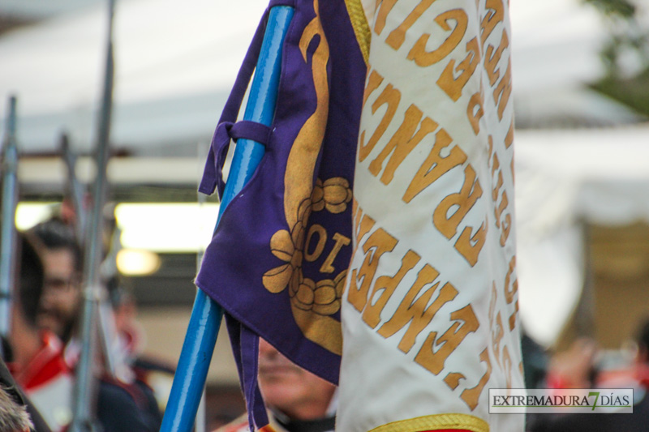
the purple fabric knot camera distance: 3.8 ft
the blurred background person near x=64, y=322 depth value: 9.7 ft
